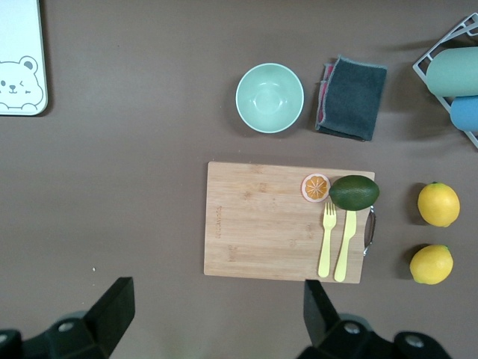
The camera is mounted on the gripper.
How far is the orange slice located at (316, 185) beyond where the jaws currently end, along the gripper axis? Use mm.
405 mm
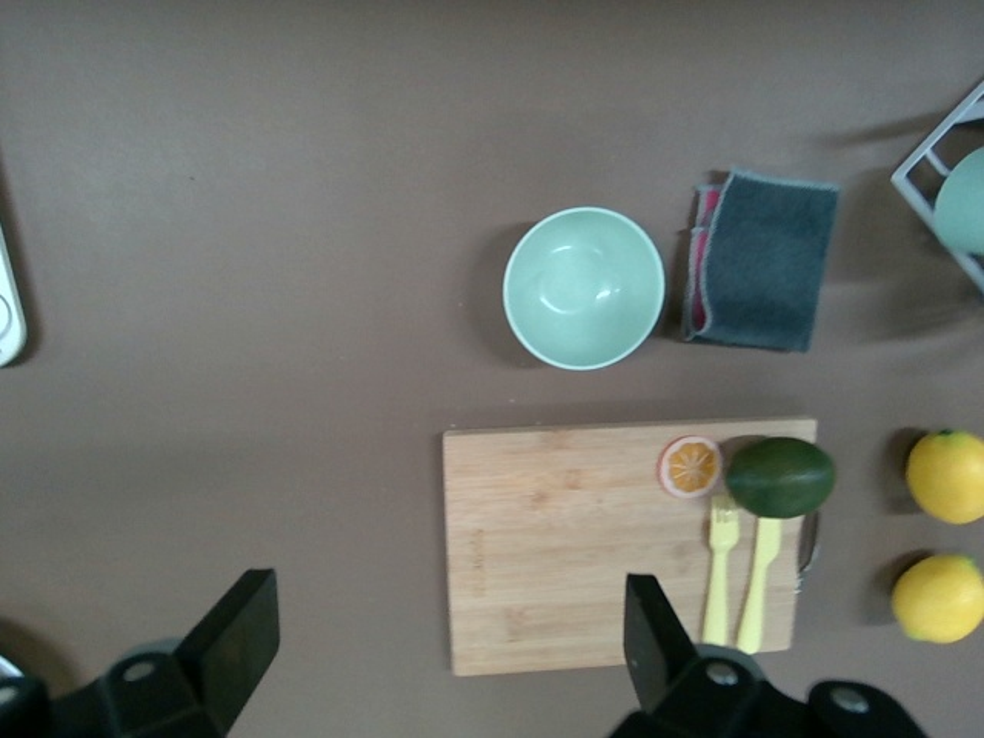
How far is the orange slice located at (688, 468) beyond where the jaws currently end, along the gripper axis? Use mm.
348 mm
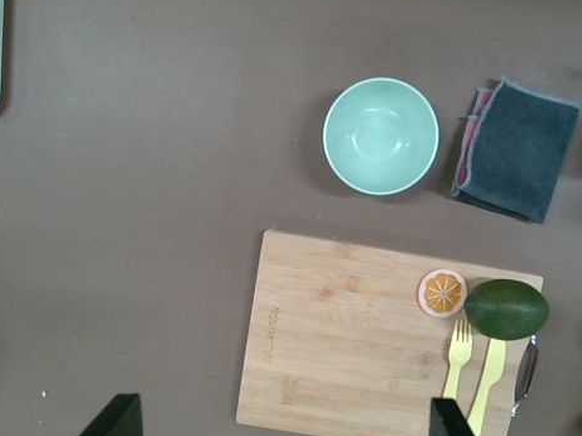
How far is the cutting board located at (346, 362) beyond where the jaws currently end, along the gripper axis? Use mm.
401 mm
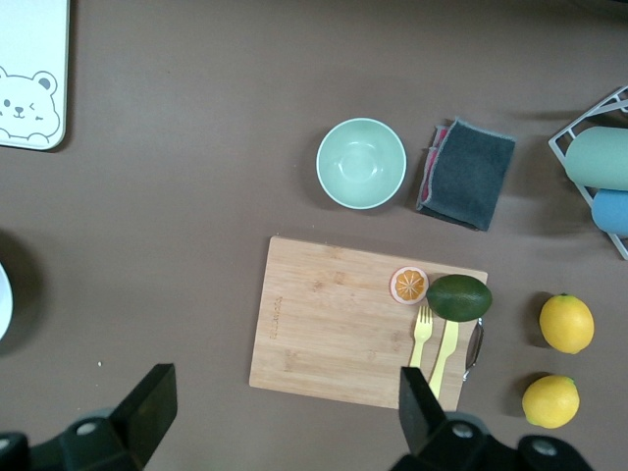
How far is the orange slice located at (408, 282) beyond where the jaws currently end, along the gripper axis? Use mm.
394 mm
